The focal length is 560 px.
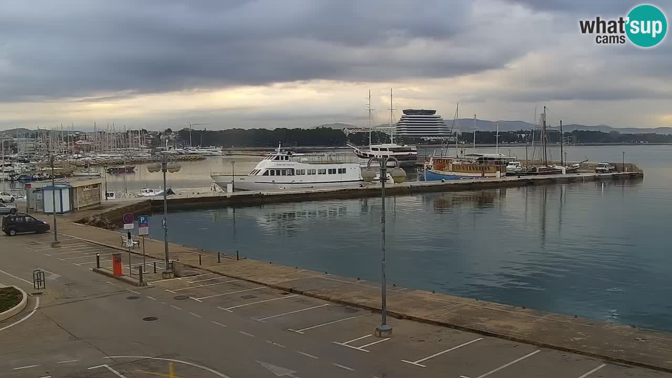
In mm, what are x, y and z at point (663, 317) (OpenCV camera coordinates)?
(12502, 4915, 21453)

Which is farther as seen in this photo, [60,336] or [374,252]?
[374,252]

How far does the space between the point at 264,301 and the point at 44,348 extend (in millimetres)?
6407

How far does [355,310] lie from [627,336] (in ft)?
22.9

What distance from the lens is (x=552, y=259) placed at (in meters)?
32.6

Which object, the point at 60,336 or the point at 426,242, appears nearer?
the point at 60,336

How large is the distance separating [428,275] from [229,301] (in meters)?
13.5

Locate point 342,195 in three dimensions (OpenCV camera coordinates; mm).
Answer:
(832, 832, 71312)

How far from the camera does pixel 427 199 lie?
2724 inches

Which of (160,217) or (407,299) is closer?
(407,299)

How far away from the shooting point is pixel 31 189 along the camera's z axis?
138 ft

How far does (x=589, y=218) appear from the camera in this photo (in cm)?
5009

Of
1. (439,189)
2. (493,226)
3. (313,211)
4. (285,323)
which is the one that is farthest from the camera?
(439,189)

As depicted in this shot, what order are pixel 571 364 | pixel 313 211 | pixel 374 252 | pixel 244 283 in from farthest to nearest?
pixel 313 211 → pixel 374 252 → pixel 244 283 → pixel 571 364

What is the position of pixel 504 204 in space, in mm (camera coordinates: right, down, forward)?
(18899, 1740, 63188)

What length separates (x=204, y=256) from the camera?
25.6 m

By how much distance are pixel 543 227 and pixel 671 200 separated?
28.9 m

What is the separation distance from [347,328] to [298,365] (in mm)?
3027

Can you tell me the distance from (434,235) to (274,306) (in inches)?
1053

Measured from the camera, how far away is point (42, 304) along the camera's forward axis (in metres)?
16.6

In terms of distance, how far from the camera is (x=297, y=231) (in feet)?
147

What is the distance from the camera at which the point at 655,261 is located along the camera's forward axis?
3192 centimetres

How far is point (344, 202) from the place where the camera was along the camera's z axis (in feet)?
219
